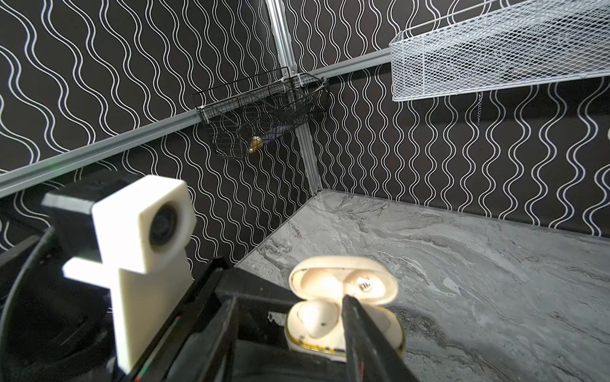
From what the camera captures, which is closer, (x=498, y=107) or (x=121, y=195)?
(x=121, y=195)

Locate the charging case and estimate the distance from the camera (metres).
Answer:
[314, 280], 0.118 metres

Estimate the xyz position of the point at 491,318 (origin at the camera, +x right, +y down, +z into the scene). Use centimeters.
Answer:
(30.0, 19.1, 38.6)

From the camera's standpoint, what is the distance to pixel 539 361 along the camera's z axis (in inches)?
13.05

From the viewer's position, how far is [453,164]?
1.971 feet

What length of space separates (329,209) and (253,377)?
0.675 m

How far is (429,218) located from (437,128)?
0.219m

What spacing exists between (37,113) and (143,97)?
0.165m

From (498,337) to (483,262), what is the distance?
148mm

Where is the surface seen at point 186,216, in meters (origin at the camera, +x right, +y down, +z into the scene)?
(-0.058, 0.012, 0.106)

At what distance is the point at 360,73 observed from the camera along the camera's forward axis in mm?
640

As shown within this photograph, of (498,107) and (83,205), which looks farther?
(498,107)

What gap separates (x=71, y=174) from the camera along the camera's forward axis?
38.9cm

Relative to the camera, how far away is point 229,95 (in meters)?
0.610

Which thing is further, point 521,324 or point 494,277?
point 494,277

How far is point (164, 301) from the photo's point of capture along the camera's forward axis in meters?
0.117

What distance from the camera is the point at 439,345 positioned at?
36.8cm

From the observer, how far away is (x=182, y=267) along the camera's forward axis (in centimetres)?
12.9
